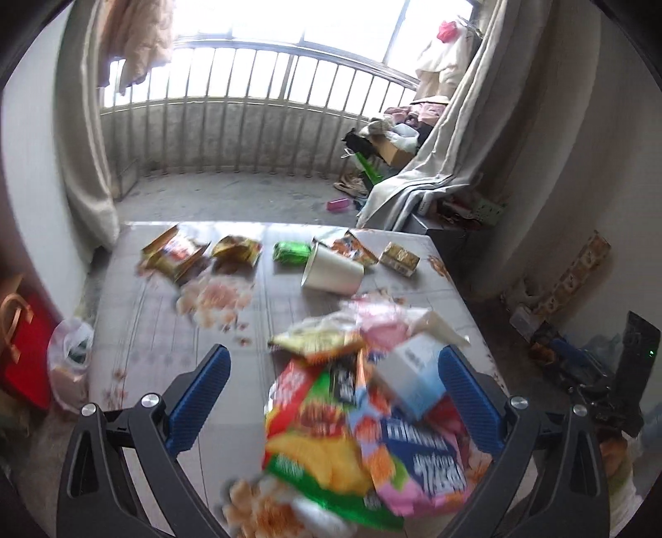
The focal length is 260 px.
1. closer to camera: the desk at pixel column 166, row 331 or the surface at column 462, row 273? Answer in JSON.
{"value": "desk at pixel column 166, row 331"}
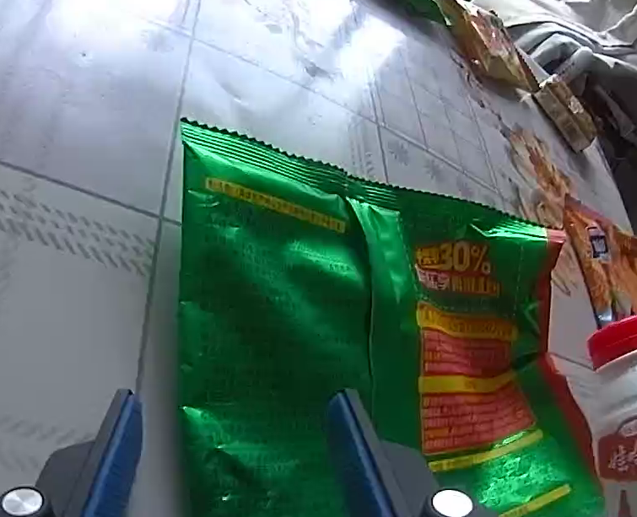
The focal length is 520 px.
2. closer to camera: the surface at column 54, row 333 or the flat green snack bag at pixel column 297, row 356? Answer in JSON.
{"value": "surface at column 54, row 333"}
